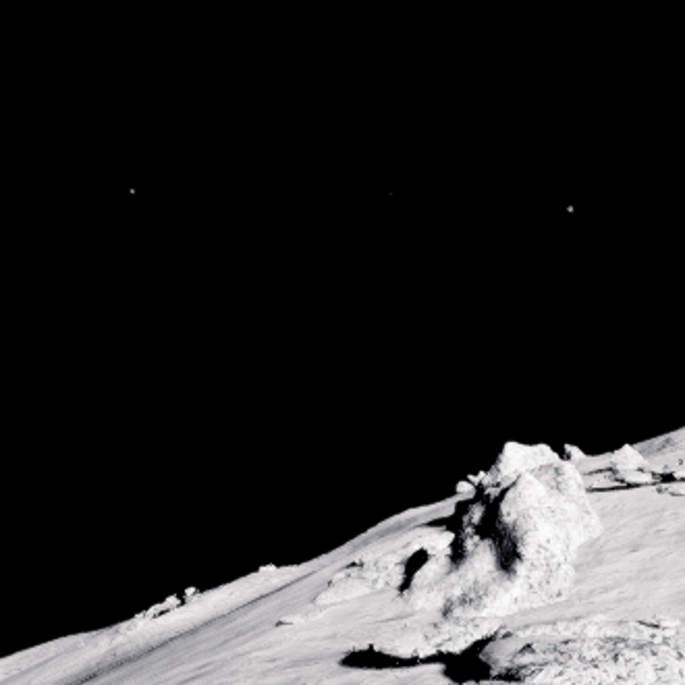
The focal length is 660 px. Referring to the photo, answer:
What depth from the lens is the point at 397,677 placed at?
8.82m

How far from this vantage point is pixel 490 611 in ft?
38.3

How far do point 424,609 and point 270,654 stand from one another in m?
3.38

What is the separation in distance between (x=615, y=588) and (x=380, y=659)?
206 inches

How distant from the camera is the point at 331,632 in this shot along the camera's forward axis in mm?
12339

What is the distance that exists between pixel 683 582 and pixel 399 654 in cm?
644

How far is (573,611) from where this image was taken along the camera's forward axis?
11279mm

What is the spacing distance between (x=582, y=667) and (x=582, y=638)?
31.1 inches

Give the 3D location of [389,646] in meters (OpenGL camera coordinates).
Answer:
(0.68, -4.49, -9.17)

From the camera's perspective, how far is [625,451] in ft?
204

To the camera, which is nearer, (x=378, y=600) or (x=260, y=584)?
(x=378, y=600)

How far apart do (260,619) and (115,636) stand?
36.7 meters

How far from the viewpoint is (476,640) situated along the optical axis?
9035 mm

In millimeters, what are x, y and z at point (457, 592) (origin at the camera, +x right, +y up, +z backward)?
(2324, -5124, -12772)

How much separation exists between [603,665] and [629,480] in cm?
1623

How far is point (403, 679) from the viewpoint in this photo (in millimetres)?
8652

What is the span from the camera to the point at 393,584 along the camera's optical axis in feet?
50.1

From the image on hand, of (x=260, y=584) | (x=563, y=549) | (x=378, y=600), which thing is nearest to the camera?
(x=563, y=549)

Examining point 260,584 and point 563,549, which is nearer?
point 563,549

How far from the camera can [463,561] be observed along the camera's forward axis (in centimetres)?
1343

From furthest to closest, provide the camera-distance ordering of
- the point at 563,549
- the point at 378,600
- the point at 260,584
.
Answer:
the point at 260,584 → the point at 378,600 → the point at 563,549

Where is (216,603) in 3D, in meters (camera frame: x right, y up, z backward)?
(-9.12, -19.35, -46.62)
